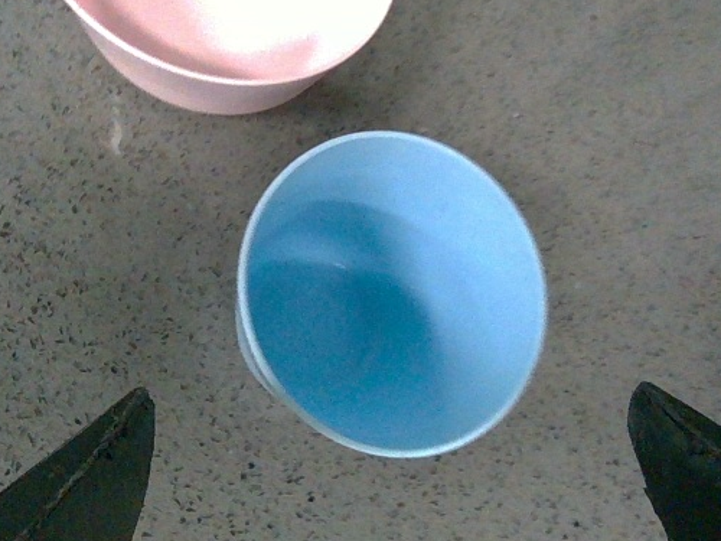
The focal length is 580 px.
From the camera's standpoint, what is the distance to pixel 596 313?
0.823 feet

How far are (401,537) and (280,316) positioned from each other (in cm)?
8.8

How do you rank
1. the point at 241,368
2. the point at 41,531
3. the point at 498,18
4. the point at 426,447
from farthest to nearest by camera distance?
the point at 498,18
the point at 241,368
the point at 426,447
the point at 41,531

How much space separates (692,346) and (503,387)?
0.172 metres

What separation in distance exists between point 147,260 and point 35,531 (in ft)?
0.443

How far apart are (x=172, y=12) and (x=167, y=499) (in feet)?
0.565

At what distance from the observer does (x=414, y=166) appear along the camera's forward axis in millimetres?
149

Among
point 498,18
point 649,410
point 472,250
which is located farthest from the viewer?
point 498,18

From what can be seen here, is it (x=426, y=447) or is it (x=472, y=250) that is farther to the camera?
(x=472, y=250)

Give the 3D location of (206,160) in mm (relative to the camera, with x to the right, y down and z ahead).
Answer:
(-56, -40, 206)

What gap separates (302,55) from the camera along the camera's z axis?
0.218 m

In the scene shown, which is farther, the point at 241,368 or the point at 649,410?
the point at 241,368

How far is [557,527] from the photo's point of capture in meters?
0.221

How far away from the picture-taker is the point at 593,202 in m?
0.265

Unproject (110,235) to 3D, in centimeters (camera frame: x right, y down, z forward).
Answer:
(-8.4, -1.2, 18.9)

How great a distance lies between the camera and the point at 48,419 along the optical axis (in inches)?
6.70

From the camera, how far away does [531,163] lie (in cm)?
25.8

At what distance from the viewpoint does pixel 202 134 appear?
0.680ft

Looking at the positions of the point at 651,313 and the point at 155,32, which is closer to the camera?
the point at 155,32

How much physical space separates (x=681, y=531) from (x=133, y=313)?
159 millimetres

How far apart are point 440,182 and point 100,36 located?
0.105 metres

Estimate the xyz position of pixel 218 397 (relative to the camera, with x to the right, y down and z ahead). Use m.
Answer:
(-0.047, 0.042, 0.189)

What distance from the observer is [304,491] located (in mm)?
191
